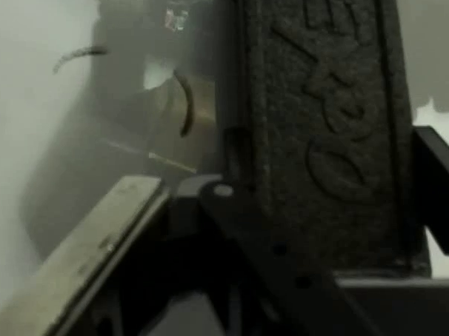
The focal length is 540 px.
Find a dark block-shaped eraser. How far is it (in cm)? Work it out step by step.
Position in the image: (324, 95)
Opposite edges: (242, 100), (405, 81)
Apparent size = sqrt((405 - 242)^2 + (100 - 81)^2) = 164 px
Real size: about 4.7 cm
Distance = focal length * real size / apparent size = 540 * 4.7 / 164 = 15.5 cm
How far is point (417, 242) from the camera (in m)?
0.147
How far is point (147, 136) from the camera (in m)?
0.184
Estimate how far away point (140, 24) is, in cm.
18.9
